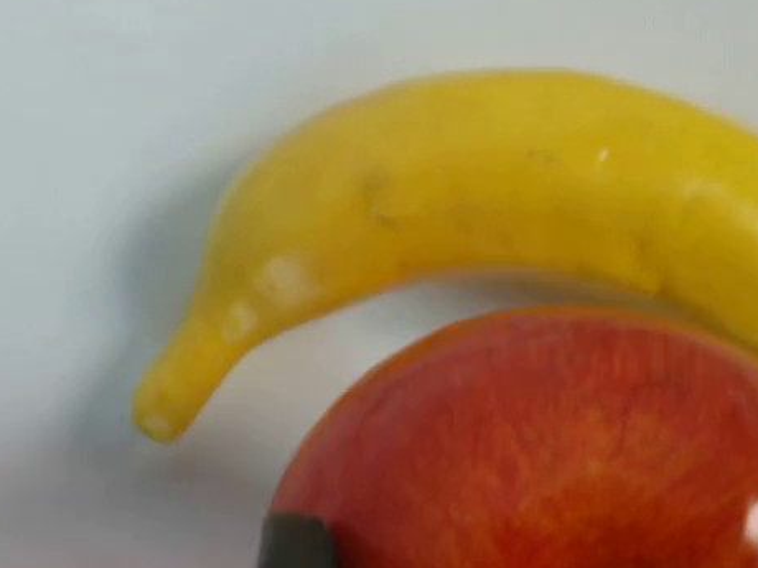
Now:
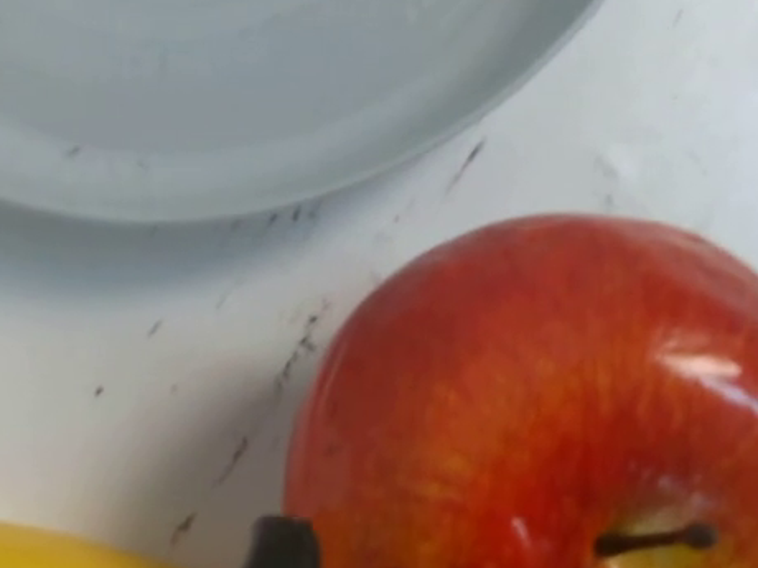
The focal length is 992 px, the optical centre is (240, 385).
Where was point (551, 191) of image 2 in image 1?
out of view
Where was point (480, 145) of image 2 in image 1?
out of view
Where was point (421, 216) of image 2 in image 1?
out of view
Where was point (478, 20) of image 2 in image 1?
out of view
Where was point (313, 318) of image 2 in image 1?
out of view
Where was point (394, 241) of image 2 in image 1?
out of view
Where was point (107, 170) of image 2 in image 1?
out of view
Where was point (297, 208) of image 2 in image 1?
out of view
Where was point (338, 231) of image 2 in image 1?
out of view
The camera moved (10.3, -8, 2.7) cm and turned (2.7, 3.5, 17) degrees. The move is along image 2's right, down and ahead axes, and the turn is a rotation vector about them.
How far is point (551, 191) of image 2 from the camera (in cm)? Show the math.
Match in image 1: out of view, so can't triangulate
Depth by eye: about 18.7 cm
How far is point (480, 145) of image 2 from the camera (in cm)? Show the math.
Match in image 1: out of view, so can't triangulate
Depth by eye: about 18.7 cm
